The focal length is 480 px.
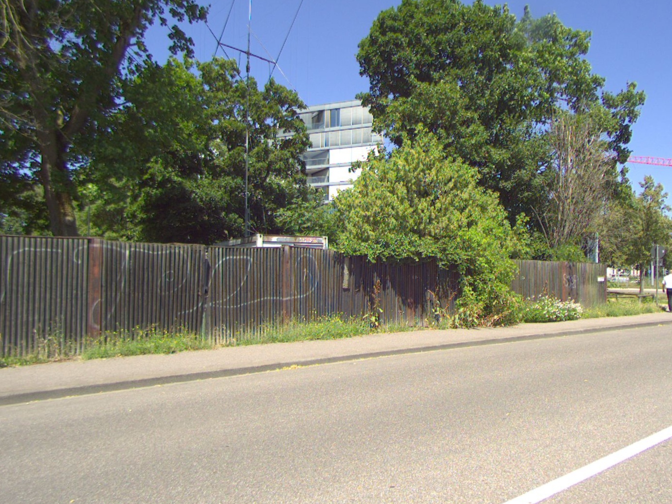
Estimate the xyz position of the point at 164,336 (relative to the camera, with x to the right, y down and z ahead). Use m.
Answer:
(-3.28, 1.57, 9.24)

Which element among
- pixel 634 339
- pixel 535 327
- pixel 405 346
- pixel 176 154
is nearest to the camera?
pixel 405 346

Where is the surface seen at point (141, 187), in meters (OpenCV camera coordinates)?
(-10.82, -3.48, 27.17)

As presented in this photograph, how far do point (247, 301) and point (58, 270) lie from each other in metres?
3.63

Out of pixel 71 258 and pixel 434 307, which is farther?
pixel 434 307

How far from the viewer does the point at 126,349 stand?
873 cm

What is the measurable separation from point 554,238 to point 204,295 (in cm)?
1587

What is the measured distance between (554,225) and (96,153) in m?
17.5

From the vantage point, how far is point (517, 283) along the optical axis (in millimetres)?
16602

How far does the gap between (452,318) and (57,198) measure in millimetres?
13536

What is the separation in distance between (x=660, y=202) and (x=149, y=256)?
38102 millimetres

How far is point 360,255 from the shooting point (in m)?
12.3

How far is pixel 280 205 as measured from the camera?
112 ft

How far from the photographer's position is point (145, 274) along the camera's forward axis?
9.25 m

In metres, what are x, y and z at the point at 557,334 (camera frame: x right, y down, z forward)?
(5.67, 2.04, 12.15)

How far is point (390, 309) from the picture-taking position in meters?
13.0

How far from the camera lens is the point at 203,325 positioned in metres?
9.92

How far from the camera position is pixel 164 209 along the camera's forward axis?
30.7 m

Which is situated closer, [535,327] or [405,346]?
[405,346]

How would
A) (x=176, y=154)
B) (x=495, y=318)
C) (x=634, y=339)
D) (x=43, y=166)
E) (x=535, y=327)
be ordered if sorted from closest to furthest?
1. (x=634, y=339)
2. (x=535, y=327)
3. (x=495, y=318)
4. (x=43, y=166)
5. (x=176, y=154)

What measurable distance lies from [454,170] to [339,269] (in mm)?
7581

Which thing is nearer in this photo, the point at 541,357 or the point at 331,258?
the point at 541,357

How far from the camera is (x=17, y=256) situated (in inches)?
321
